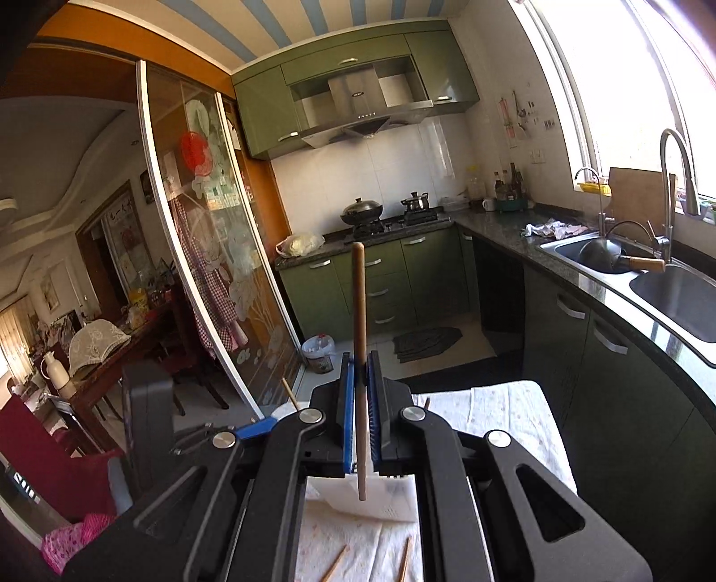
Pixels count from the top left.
Range to the spot at x=379, y=408 in feet? Answer: 0.3
Which has the lower depth value, the spot at x=307, y=513 or the spot at x=316, y=304? Answer: spot at x=307, y=513
What distance separates the spot at x=298, y=431 from the camera in feet? Answer: 0.2
